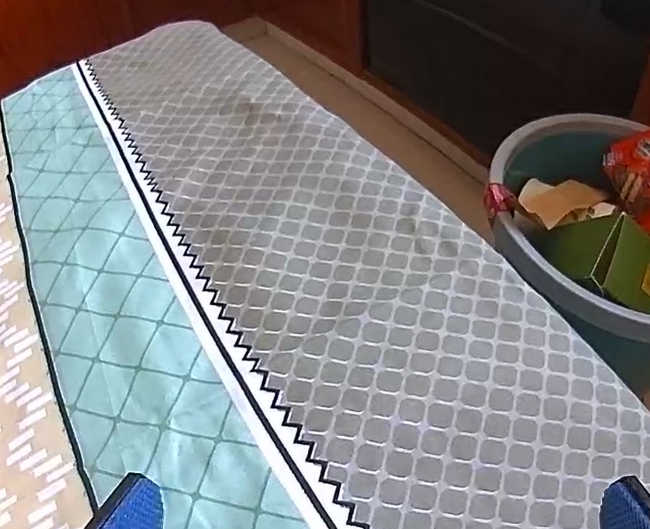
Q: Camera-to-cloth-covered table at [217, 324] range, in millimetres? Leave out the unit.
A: 259
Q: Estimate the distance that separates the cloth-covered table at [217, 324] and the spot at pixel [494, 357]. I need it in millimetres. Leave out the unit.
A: 131
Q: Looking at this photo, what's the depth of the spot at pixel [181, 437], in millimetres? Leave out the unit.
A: 219
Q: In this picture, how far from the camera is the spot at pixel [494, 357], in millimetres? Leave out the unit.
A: 229
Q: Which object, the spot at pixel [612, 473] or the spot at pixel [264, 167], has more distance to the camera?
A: spot at pixel [264, 167]
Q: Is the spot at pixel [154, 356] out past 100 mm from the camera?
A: Yes.
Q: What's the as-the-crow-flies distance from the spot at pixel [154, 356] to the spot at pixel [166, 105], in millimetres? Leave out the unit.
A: 219
